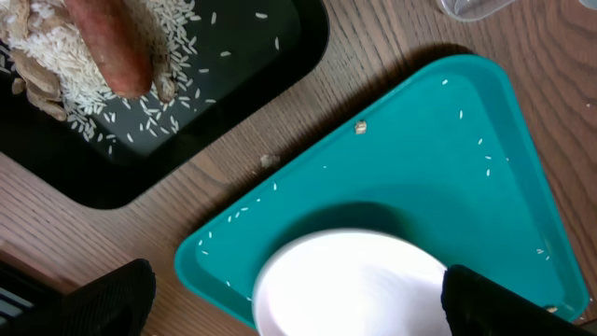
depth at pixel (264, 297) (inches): 11
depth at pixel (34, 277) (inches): 11
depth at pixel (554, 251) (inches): 13
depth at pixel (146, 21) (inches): 7
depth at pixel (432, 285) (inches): 10
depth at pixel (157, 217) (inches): 10
